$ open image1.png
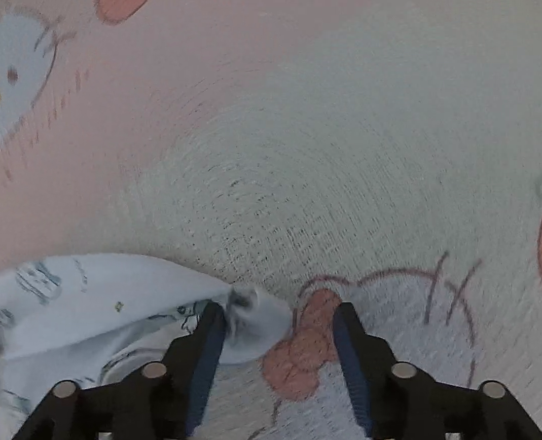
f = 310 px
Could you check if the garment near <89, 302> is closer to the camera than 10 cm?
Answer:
No.
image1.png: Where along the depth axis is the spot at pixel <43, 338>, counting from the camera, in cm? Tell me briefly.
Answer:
Approximately 12.3 cm.
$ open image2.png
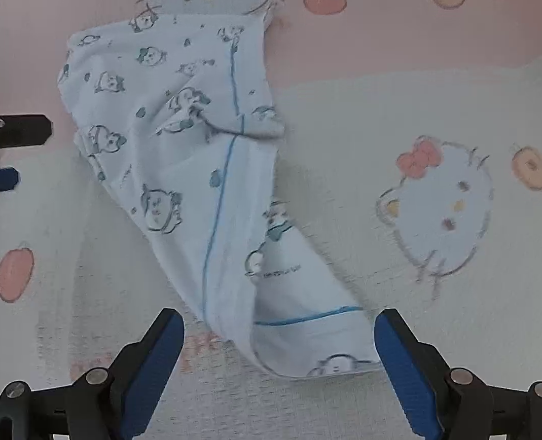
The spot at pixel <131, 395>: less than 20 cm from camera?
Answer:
Yes.
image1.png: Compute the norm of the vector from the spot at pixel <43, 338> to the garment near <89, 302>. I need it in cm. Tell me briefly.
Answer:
Around 4.2 cm, point to point.
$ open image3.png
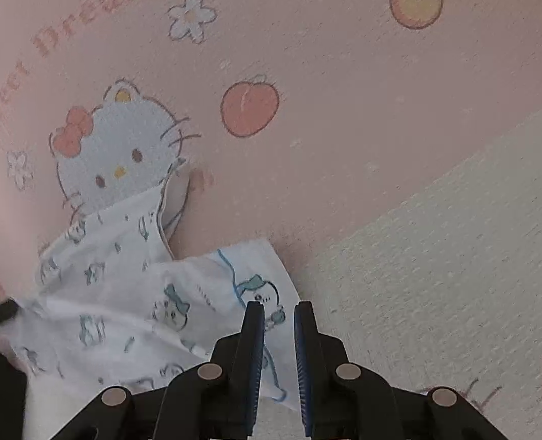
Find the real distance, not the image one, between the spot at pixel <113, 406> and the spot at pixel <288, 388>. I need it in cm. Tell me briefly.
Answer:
Roughly 14.5 cm.
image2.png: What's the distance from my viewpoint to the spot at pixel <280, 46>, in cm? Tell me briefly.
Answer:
The spot at pixel <280, 46> sits about 35.6 cm away.
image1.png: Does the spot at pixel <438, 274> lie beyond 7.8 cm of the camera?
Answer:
Yes.
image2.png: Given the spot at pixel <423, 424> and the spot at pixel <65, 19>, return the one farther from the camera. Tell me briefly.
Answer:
the spot at pixel <65, 19>
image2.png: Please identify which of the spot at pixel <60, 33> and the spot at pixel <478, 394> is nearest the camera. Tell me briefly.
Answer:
The spot at pixel <478, 394>, I think.
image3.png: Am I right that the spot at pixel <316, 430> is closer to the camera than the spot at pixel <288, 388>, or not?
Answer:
Yes.
